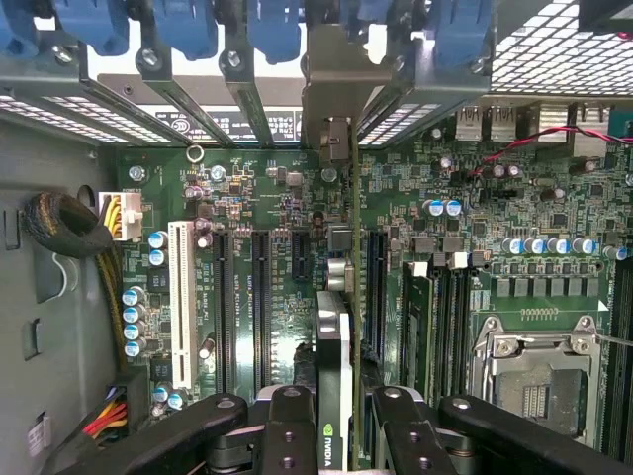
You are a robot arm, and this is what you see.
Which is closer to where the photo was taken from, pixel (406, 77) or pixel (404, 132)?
Pixel (406, 77)
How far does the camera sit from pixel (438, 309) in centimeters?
21.5 cm
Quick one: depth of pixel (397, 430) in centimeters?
8.6 cm
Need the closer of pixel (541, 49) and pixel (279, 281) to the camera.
Pixel (541, 49)
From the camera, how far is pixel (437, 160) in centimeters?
20.9 cm
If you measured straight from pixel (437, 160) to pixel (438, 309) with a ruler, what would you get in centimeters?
8.1 cm
